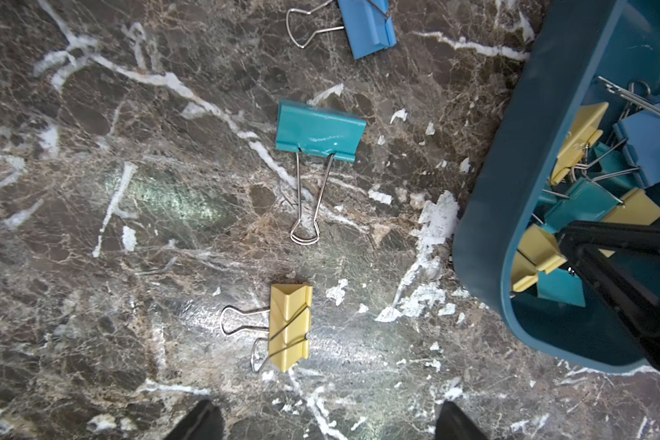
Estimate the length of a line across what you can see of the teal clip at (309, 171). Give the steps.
Real size ≈ 7.9 cm
Opposite edges: (294, 242), (323, 108)
Size in the image = √((323 − 294)² + (242 − 108)²) = 137 px
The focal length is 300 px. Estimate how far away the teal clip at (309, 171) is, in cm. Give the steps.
Depth = focal length × real size / size in the image = 300 × 7.9 / 137 = 17.3 cm
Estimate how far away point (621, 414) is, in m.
0.323
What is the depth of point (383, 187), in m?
0.208
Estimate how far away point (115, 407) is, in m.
0.197
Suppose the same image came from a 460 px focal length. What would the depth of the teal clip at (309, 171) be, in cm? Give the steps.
Depth = focal length × real size / size in the image = 460 × 7.9 / 137 = 26.5 cm
